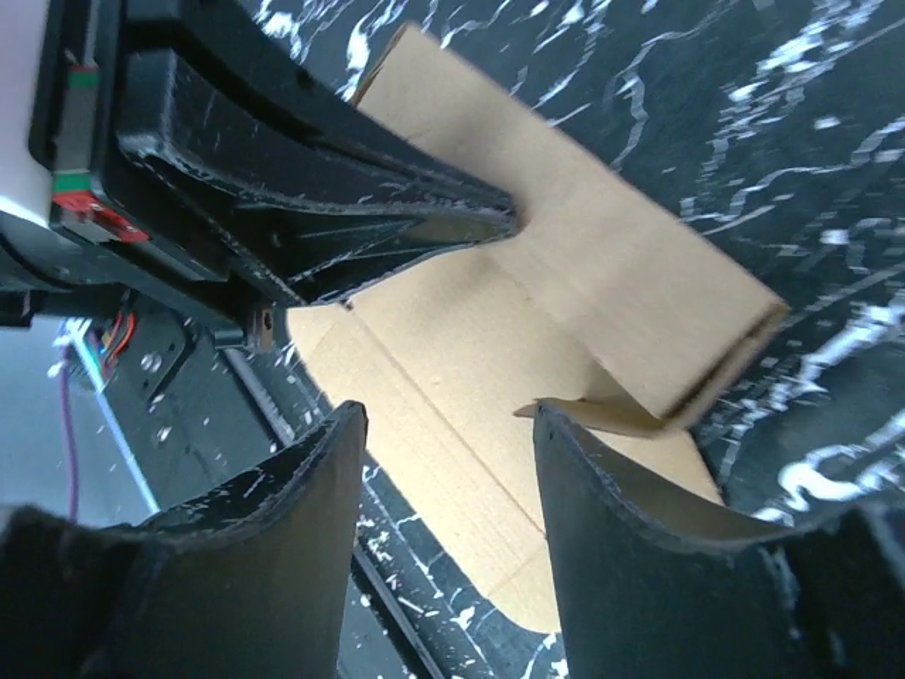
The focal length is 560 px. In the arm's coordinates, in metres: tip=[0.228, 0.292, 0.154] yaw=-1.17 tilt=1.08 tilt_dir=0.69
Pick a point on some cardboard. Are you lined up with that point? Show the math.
Cardboard: at (608, 311)
Going straight down, the gripper lands at: (586, 418)
Offset right in the picture ≈ 0.032 m
Offset up in the picture ≈ 0.033 m
Picture right, in the arm's axes = (cos(yaw), sin(yaw)) = (cos(-1.17), sin(-1.17)) = (0.390, -0.921)
Picture up, in the arm's axes = (-sin(yaw), cos(yaw)) = (0.921, 0.390)
Move = offset right * picture right + offset up * picture up = 0.032 * (0.390, -0.921) + 0.033 * (0.921, 0.390) = (0.043, -0.017) m
Goal = tip + move = (0.228, 0.292) + (0.043, -0.017) = (0.271, 0.275) m
Distance to move = sqrt(0.043^2 + (-0.017)^2) = 0.046 m
Lined up (within 0.02 m)? 0.046 >= 0.02, so no
